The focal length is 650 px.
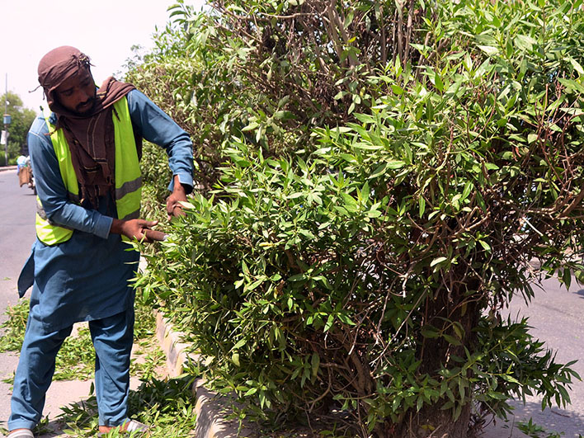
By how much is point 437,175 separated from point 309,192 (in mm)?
463

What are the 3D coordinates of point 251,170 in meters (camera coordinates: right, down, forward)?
(-0.16, -0.19, 2.61)

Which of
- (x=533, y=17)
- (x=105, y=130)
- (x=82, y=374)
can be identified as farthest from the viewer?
(x=82, y=374)

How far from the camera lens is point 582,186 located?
2.25 meters

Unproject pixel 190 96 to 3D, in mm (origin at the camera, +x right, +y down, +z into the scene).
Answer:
(-638, -776, 4117)

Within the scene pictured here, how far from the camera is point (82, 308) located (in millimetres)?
3566

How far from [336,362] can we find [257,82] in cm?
154

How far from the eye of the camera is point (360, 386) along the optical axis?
112 inches

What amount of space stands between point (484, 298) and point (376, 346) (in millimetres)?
521

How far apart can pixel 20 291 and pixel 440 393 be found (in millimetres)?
2463

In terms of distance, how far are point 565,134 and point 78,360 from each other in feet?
13.0

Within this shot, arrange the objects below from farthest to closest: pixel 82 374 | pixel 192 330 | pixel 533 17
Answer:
pixel 82 374
pixel 192 330
pixel 533 17

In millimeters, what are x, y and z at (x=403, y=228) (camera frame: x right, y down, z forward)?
(411, 33, 2410)

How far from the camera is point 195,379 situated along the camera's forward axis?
13.0 ft

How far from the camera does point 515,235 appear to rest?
2538 millimetres

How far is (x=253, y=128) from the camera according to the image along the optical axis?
3.28m

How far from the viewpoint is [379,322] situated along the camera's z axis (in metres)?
2.55

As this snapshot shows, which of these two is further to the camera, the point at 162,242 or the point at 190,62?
the point at 190,62

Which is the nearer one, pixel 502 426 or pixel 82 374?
pixel 502 426

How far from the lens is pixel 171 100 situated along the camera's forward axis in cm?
632

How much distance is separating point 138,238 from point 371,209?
1445 millimetres

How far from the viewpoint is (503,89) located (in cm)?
224

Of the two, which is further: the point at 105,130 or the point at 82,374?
the point at 82,374
